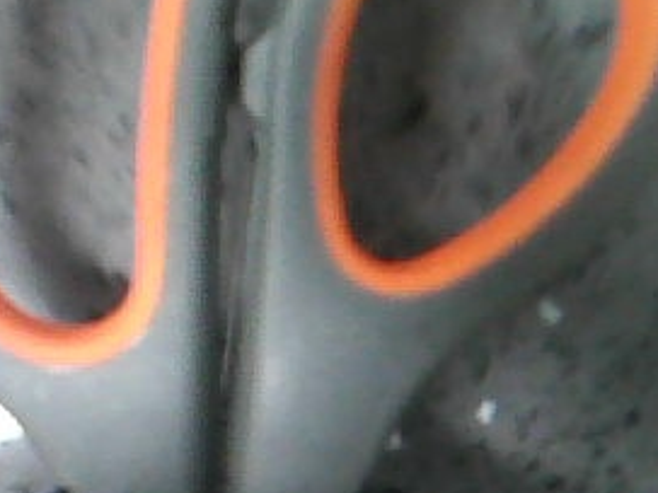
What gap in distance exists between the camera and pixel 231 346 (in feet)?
0.374

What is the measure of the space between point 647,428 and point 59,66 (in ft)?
0.267

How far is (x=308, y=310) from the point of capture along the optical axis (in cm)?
10.7

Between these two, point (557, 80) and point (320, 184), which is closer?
point (320, 184)

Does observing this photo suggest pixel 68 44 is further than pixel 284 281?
Yes

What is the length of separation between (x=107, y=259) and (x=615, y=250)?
2.35 inches

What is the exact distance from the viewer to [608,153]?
11.1cm

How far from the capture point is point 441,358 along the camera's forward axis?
0.368 feet

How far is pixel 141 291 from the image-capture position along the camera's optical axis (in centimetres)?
10.7

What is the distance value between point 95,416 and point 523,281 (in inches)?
1.63

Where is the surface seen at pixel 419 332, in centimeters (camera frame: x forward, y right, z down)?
(10.9, 0.8, 0.8)

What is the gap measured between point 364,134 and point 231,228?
0.066ft

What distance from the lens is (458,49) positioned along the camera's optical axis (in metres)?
0.139

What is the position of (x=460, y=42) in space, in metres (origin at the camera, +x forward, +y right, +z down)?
(0.139, 0.015, -0.024)

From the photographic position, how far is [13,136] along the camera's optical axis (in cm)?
13.4

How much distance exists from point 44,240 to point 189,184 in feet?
0.119

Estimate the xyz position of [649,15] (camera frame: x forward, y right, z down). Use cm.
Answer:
(11.2, 2.9, -2.1)

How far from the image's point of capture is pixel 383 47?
0.450ft

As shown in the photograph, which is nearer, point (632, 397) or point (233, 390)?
point (233, 390)

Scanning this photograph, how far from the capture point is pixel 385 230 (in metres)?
0.138

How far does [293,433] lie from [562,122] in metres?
0.054
